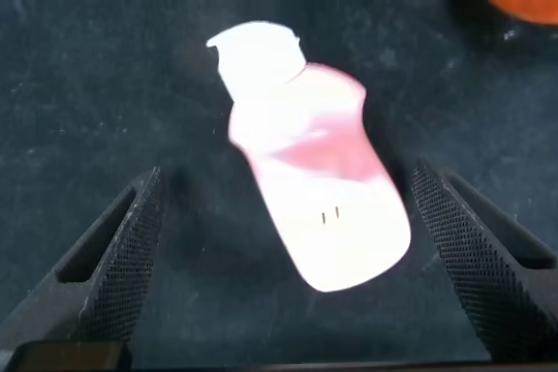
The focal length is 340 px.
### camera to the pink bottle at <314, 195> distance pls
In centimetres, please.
Around 12.5 centimetres.

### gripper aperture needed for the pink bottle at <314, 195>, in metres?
Around 0.044 metres.

